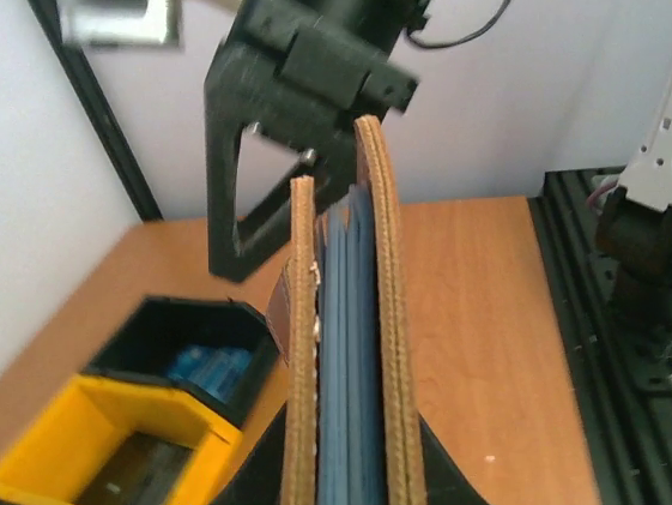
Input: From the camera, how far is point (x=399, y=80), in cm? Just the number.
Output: 15.7
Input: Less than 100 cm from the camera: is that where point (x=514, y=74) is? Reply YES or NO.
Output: YES
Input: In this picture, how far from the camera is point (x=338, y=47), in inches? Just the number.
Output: 5.9
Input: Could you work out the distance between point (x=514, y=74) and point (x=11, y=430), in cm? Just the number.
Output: 79.5
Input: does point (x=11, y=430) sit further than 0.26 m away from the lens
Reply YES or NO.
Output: YES
